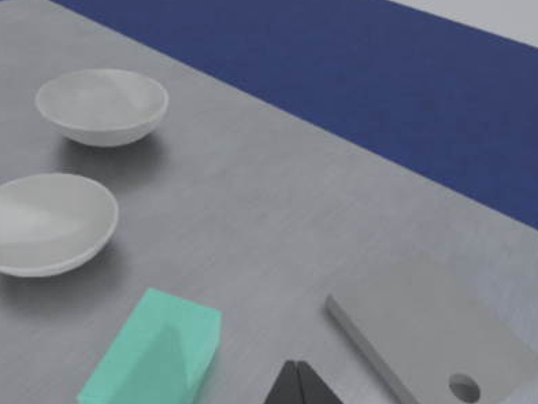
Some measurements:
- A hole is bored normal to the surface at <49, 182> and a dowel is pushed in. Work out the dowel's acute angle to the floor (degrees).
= 28
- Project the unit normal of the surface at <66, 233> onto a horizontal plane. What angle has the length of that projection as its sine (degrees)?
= 0
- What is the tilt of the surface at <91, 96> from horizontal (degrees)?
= 47
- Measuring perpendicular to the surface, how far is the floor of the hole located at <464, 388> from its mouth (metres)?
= 0.013
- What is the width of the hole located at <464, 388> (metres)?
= 0.021
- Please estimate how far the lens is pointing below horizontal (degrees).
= 40
